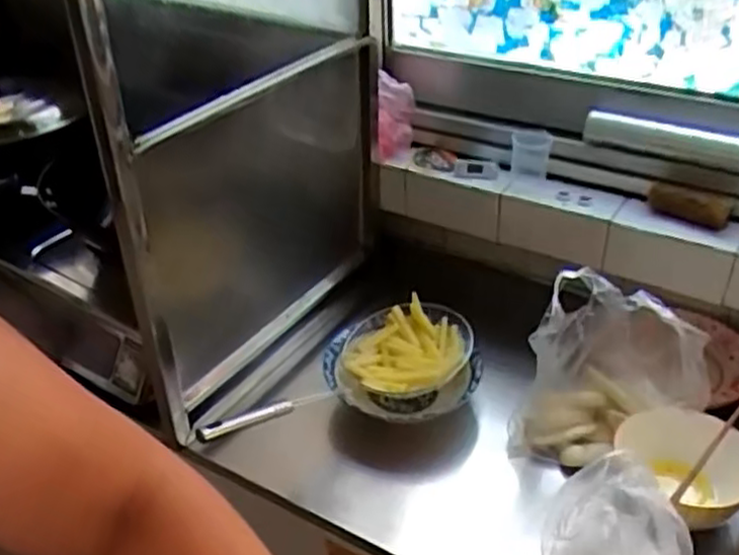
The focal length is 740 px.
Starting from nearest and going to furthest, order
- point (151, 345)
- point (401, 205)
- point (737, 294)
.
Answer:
point (151, 345), point (737, 294), point (401, 205)

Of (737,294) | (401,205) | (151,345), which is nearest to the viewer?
(151,345)

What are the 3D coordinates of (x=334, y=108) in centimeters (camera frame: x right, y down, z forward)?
(-5.2, -25.0, 109.2)

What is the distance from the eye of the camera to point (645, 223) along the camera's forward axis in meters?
0.962

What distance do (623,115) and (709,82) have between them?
117mm

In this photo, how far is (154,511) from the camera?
1.271 ft

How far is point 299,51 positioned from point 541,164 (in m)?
0.388

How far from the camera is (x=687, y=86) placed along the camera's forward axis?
1001mm

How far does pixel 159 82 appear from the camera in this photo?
1298 mm

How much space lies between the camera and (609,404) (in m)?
0.915

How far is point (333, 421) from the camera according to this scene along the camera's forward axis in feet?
3.032

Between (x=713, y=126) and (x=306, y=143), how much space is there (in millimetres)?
586

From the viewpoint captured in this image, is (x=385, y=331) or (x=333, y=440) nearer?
(x=333, y=440)

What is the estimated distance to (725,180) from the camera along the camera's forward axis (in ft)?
3.153

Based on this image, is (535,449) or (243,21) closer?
(535,449)

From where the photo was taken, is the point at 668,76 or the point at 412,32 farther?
the point at 412,32

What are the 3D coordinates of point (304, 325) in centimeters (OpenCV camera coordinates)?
(-10.2, 7.5, 115.3)

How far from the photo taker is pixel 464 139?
3.757 feet

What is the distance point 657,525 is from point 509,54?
0.749 metres

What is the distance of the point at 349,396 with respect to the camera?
3.110ft

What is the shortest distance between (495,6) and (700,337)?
608 mm

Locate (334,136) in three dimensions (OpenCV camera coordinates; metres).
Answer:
(-0.053, -0.216, 1.126)

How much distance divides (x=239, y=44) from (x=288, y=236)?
32.5 centimetres
